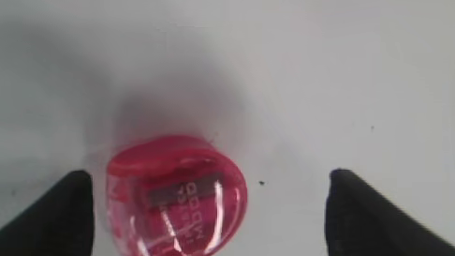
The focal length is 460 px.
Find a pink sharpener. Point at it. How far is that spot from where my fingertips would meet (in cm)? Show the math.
Where the fingertips would meet: pixel (211, 203), depth ≈ 12.0 cm
Pink sharpener: pixel (176, 204), depth ≈ 13.2 cm
Forward = object depth − fingertip depth = 13.2 − 12.0 = 1.2 cm
Right of the fingertips ≈ -1.0 cm
Down from the fingertips ≈ 0.3 cm
Total distance = √(forward² + right² + down²) = √(1.2² + (-1.0)² + 0.3²) = 1.6 cm
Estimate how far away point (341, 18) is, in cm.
16.2
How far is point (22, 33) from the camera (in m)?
0.12
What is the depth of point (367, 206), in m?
0.10
